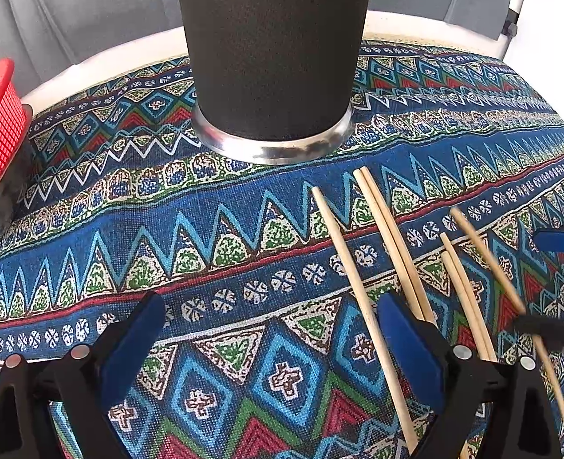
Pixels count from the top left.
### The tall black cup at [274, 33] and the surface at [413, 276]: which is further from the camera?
surface at [413, 276]

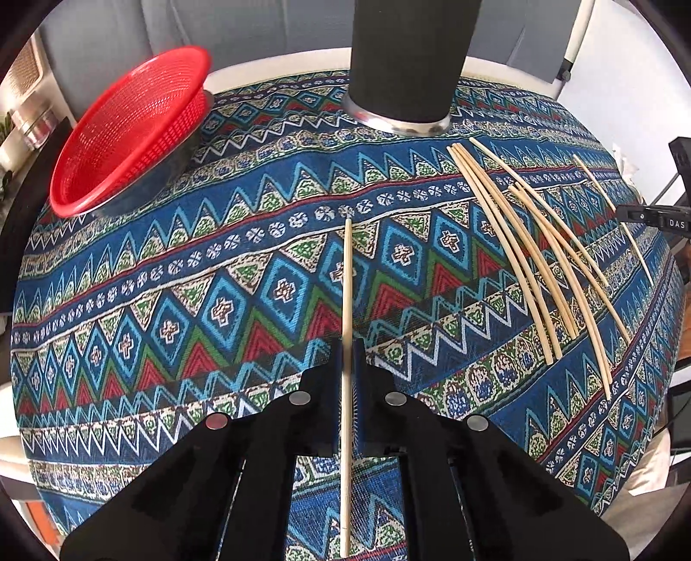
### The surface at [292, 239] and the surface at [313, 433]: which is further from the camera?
surface at [292, 239]

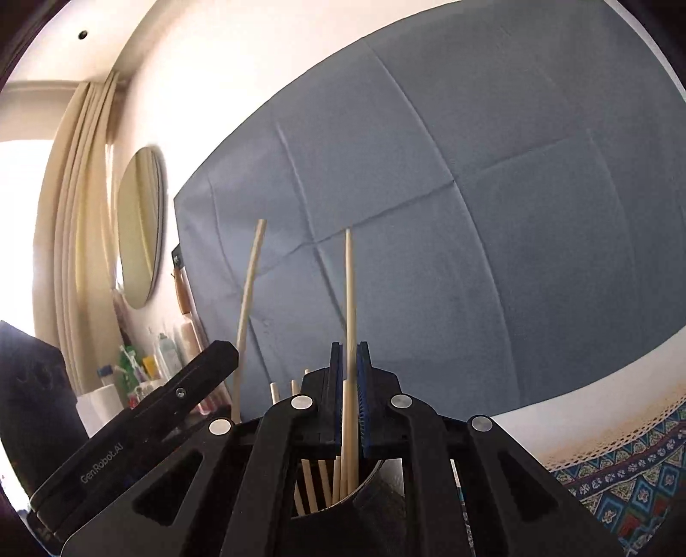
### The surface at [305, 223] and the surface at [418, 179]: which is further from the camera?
surface at [305, 223]

